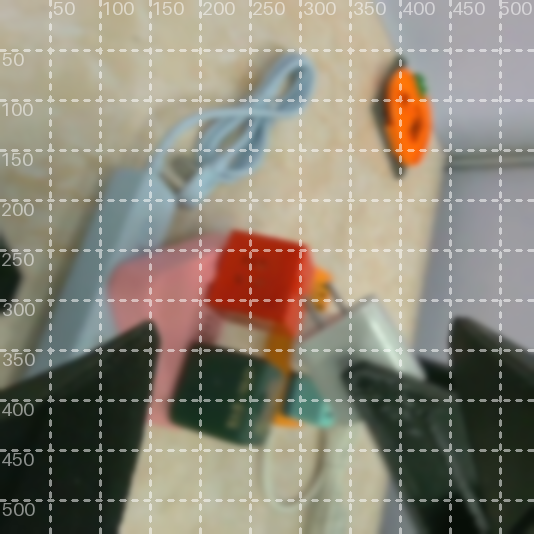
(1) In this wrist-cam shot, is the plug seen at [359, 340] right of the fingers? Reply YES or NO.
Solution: YES
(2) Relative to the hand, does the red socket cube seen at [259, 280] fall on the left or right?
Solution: It's left for the red socket cube seen at [259, 280].
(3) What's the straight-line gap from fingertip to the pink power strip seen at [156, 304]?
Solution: About 15.7 centimetres from the pink power strip seen at [156, 304].
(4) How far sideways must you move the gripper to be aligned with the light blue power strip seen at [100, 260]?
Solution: I'd say 12.1 centimetres left.
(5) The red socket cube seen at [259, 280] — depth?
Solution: Approximately 33.6 centimetres.
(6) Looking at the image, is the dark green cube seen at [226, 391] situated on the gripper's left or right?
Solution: For the dark green cube seen at [226, 391], it's left.
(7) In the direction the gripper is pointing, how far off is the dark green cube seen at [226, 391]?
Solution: About 5.7 centimetres along the axis.
